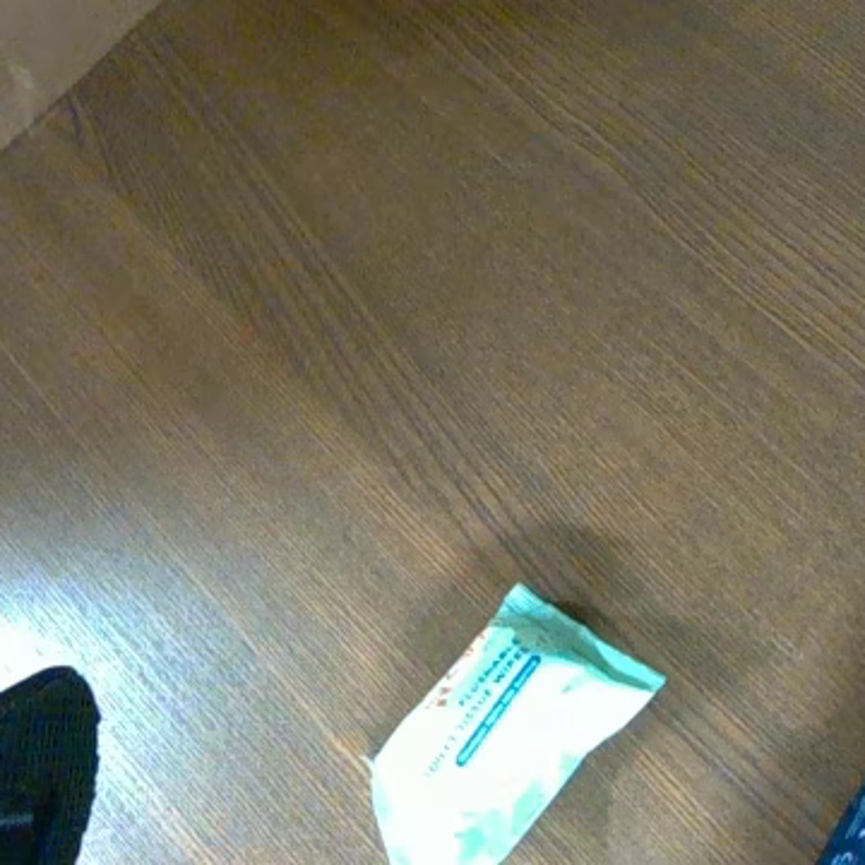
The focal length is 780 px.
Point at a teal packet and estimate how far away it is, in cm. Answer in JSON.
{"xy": [539, 693], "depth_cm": 28.9}
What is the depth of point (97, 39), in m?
0.421
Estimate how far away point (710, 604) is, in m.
0.332
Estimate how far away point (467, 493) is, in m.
0.354
